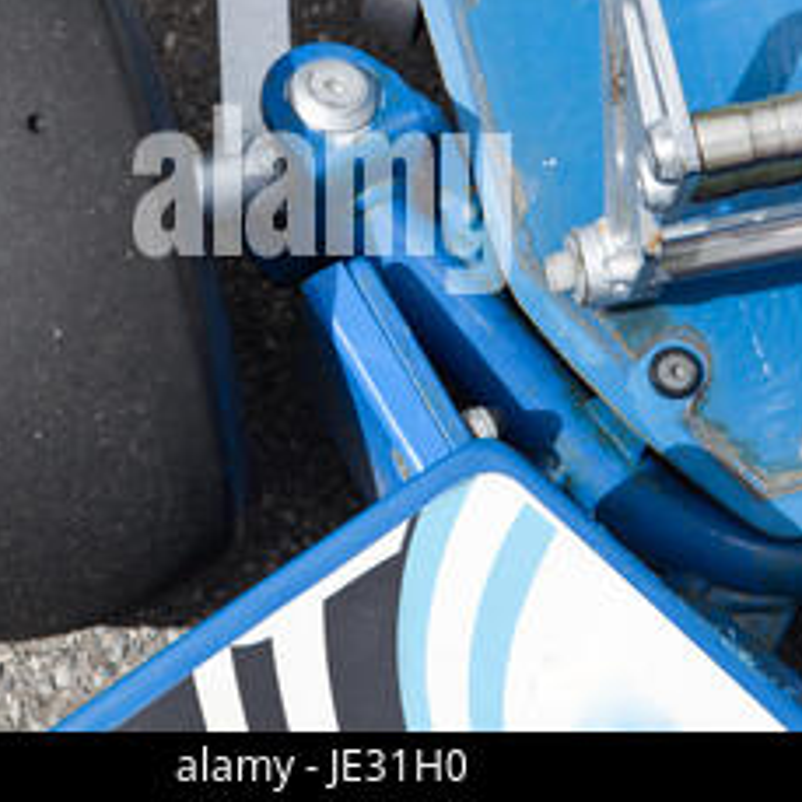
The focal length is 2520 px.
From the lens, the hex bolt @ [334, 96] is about 818 mm away.
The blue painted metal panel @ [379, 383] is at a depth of 779 mm.
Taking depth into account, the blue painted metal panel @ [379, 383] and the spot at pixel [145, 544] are 90 mm apart.
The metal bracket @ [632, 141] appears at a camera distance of 712 mm.
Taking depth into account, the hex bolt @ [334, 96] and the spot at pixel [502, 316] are 90 mm apart.
